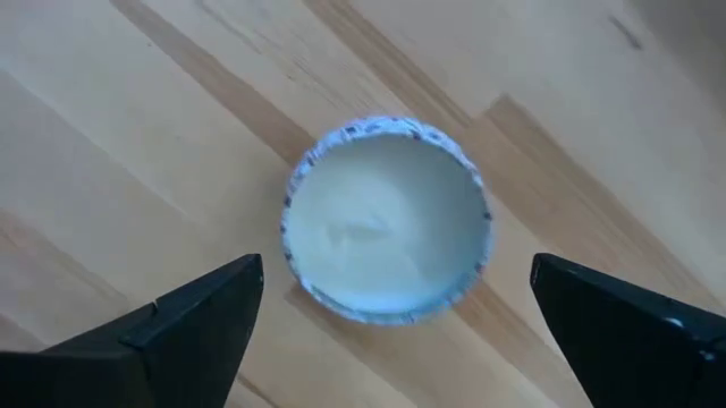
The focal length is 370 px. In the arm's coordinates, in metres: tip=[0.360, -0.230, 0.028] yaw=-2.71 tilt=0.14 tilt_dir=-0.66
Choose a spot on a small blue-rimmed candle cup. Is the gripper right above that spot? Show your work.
Small blue-rimmed candle cup: at (386, 217)
Spot straight below the gripper: (404, 259)
Gap right in the image ≈ -0.006 m
Gap up in the image ≈ 0.014 m
Image right, in the arm's axes = (cos(yaw), sin(yaw)) = (cos(-2.71), sin(-2.71)) = (-0.908, -0.418)
Image up, in the arm's axes = (-sin(yaw), cos(yaw)) = (0.418, -0.908)
Move = gap right × image right + gap up × image up = -0.006 × (-0.908, -0.418) + 0.014 × (0.418, -0.908) = (0.011, -0.010) m
Target = tip + move = (0.360, -0.230) + (0.011, -0.010) = (0.371, -0.240) m
Length of the move = √(0.011² + (-0.010)²) = 0.015 m
Lined up (within 0.02 m)? 0.015 < 0.02, so yes
